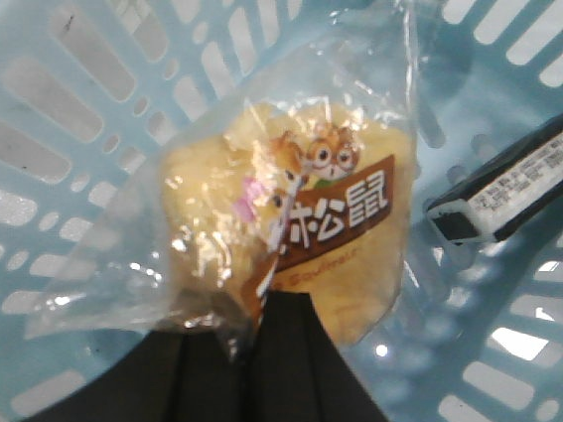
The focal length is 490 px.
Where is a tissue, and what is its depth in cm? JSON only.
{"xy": [503, 188], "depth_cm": 20.7}
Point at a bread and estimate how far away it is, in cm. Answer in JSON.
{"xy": [331, 223], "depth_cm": 13.0}
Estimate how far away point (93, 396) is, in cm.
7.3
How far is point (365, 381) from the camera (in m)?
0.24
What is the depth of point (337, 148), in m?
0.13
